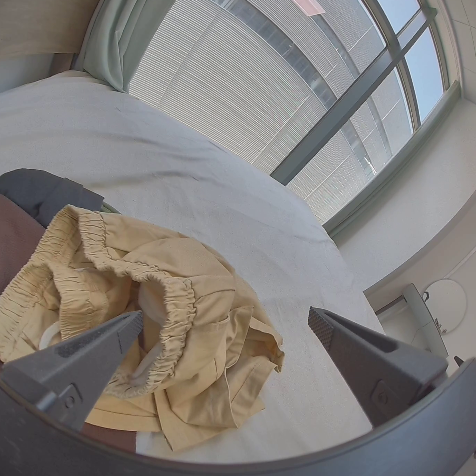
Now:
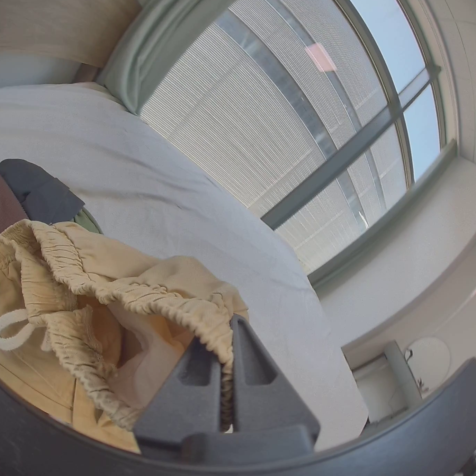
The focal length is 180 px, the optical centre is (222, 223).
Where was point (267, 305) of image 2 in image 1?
[297, 261]
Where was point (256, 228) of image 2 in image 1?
[270, 187]
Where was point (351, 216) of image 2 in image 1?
[357, 162]
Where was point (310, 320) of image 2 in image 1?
[335, 269]
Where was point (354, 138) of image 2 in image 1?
[354, 85]
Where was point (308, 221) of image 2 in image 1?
[315, 172]
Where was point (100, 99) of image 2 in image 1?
[81, 88]
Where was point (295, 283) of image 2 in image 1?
[315, 235]
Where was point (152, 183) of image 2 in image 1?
[161, 160]
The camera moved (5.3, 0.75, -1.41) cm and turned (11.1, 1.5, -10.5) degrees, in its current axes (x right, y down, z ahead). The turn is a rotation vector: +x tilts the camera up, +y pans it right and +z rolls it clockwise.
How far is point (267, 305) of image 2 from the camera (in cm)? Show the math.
In image 1: (297, 261)
Lens distortion: too large to triangulate
Depth ≈ 56.2 cm
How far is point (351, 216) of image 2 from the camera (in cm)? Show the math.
In image 1: (357, 162)
Lens distortion: too large to triangulate
Depth ≈ 162.5 cm
